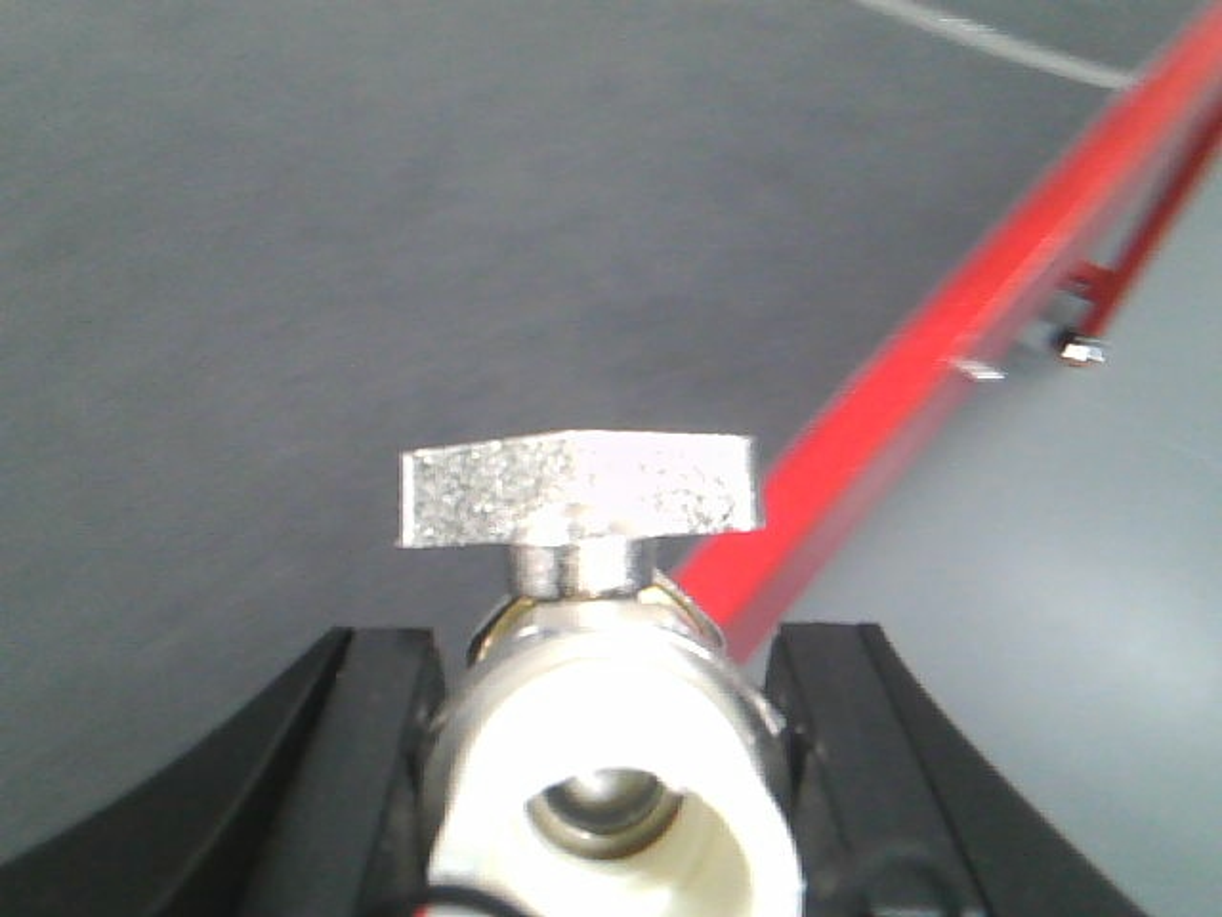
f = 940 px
[INFO] the flat metal handle longest dimension (inches): 1.8
[INFO] width of the flat metal handle (inches): 0.5
